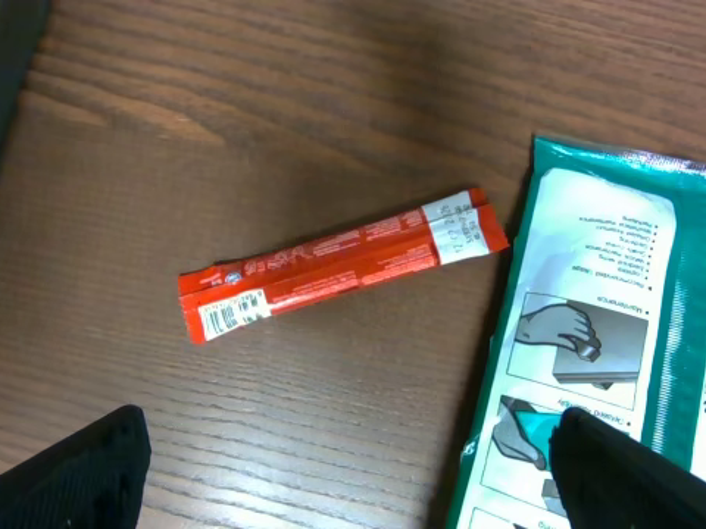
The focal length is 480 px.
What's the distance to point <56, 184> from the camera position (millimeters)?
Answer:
235
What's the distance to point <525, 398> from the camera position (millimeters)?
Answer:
202
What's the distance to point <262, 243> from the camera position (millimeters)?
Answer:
236
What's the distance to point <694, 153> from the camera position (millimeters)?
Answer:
250
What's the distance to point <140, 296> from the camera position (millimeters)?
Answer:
231
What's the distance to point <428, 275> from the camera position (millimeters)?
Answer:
238
